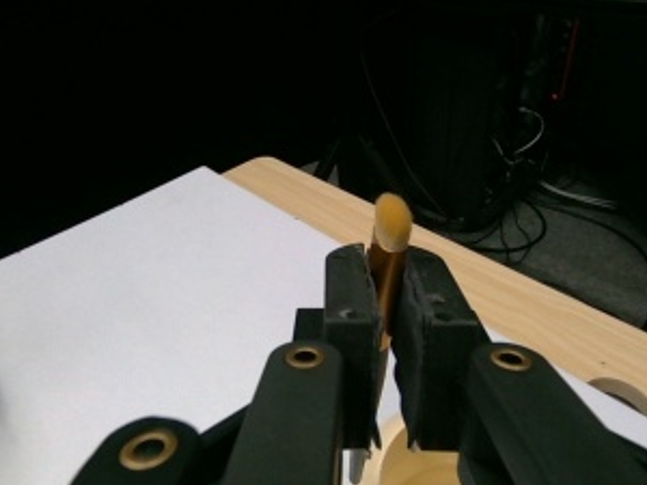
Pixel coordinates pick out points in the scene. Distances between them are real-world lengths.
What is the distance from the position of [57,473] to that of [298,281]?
237 millimetres

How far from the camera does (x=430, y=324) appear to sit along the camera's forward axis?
7.3cm

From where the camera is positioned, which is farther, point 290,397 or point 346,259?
point 346,259

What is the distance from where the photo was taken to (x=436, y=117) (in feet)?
4.711

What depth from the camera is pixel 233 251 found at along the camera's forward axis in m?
0.496

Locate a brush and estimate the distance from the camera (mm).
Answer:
(389, 257), 92 mm

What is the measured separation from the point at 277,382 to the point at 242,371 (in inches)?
12.83

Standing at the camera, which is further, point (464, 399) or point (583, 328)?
point (583, 328)

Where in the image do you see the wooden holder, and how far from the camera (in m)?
(417,475), 0.251 m

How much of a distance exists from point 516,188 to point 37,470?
5.194 feet

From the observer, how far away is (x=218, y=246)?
1.659ft

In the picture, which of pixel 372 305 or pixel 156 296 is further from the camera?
pixel 156 296

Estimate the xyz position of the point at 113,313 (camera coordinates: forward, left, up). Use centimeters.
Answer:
(44.2, 19.7, -6.7)

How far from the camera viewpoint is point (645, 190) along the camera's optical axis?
143.1 cm

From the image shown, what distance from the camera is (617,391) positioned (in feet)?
1.158

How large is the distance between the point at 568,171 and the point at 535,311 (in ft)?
5.069

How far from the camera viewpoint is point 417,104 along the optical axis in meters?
1.453

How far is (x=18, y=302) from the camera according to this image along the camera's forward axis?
1.537 feet

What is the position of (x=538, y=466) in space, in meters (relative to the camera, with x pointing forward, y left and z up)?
(0.049, -0.023, -0.024)
